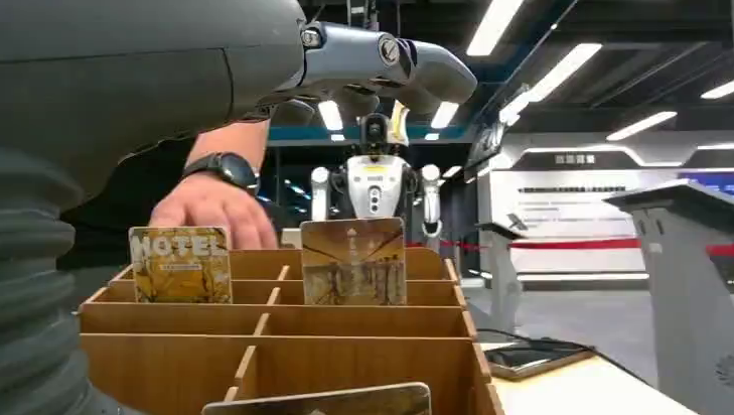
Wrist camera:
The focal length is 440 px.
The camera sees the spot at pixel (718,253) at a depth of 104.5 centimetres.
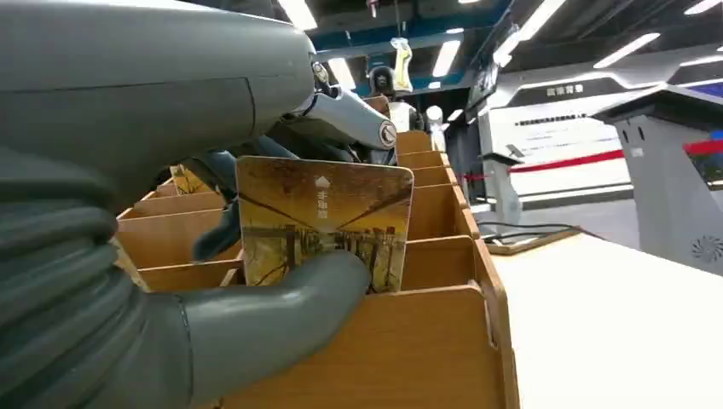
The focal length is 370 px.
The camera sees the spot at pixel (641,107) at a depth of 102.5 centimetres.
